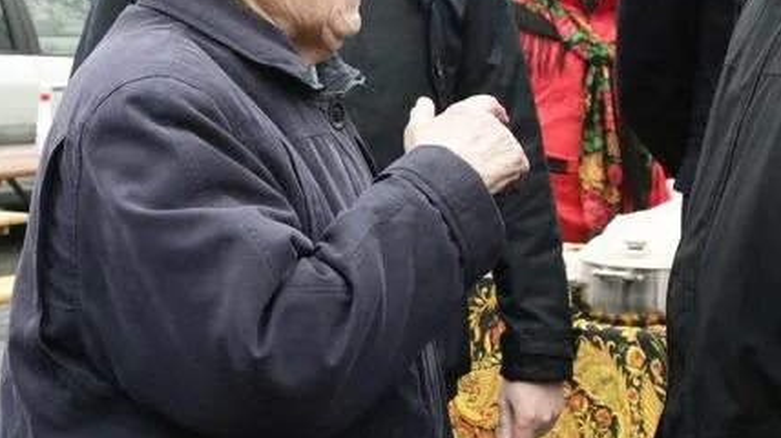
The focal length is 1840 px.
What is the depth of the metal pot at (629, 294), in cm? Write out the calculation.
Opposite edges: (577, 291), (666, 297)
Actual size ≈ 23.4 cm
Apparent size = sqrt((666 - 577)^2 + (297 - 291)^2) = 89 px
Distance from the camera = focal length * actual size / apparent size = 1840 * 23.4 / 89 = 483.8 cm
